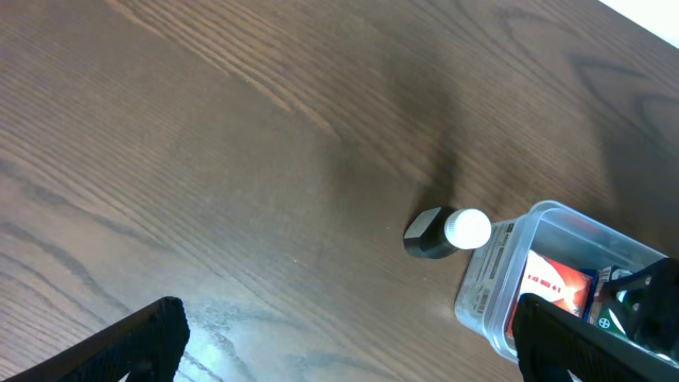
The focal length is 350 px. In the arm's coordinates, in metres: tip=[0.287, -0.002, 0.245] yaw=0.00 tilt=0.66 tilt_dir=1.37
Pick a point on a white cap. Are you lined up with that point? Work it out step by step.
White cap: at (468, 228)
Where the gripper would land if lowered vertically: (302, 271)
Error right in the picture: about 0.118 m
Error up in the picture: about 0.037 m
Picture right, in the arm's axes = (cos(yaw), sin(yaw)) = (cos(0.00), sin(0.00)) = (1.000, 0.000)
Picture up, in the arm's axes = (-sin(yaw), cos(yaw)) = (0.000, 1.000)
Move = error right * picture right + error up * picture up = 0.118 * (1.000, 0.000) + 0.037 * (0.000, 1.000) = (0.118, 0.037) m
New position = tip + move = (0.287, -0.002) + (0.118, 0.037) = (0.405, 0.035) m
Distance to move = sqrt(0.118^2 + 0.037^2) = 0.124 m
Lined up (within 0.02 m)? 0.124 >= 0.02, so no
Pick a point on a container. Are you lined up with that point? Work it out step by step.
Container: at (555, 231)
Where the gripper would land if lowered vertically: (302, 271)
Error right in the picture: about 0.230 m
Error up in the picture: about 0.040 m
Picture right, in the arm's axes = (cos(yaw), sin(yaw)) = (cos(0.00), sin(0.00)) = (1.000, 0.000)
Picture up, in the arm's axes = (-sin(yaw), cos(yaw)) = (0.000, 1.000)
Move = error right * picture right + error up * picture up = 0.230 * (1.000, 0.000) + 0.040 * (0.000, 1.000) = (0.230, 0.040) m
New position = tip + move = (0.287, -0.002) + (0.230, 0.040) = (0.517, 0.038) m
Distance to move = sqrt(0.230^2 + 0.040^2) = 0.233 m
Lined up (within 0.02 m)? 0.233 >= 0.02, so no
